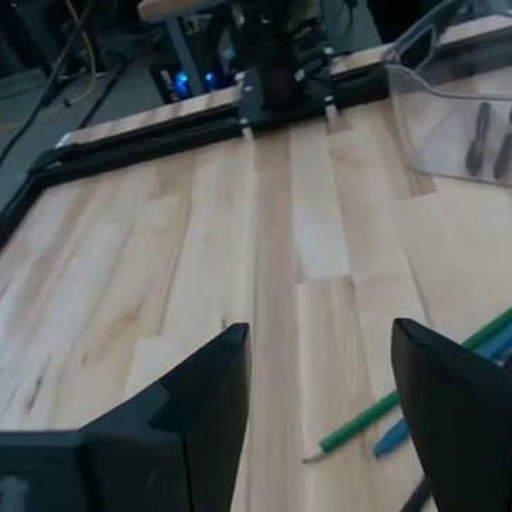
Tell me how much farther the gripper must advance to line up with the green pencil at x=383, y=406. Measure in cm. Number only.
12.9
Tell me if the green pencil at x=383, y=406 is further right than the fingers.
Yes
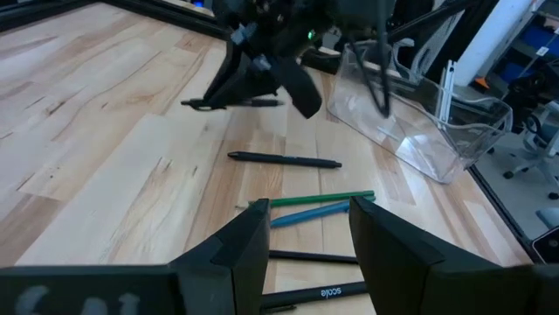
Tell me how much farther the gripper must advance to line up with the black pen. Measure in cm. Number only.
21.1
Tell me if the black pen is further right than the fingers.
No
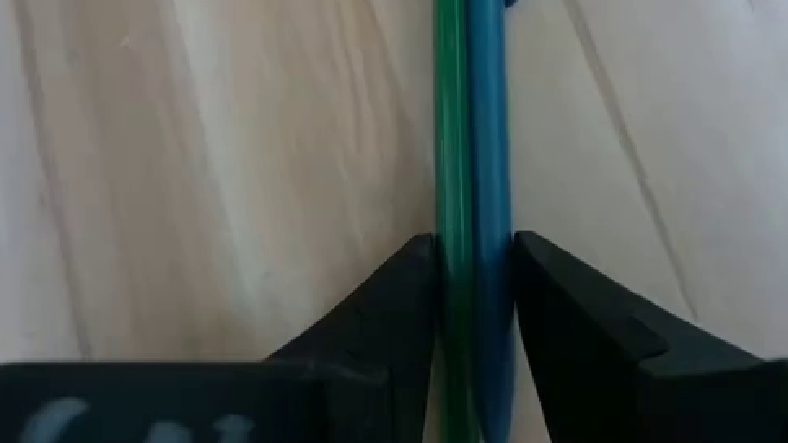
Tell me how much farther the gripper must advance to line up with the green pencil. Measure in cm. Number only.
1.4
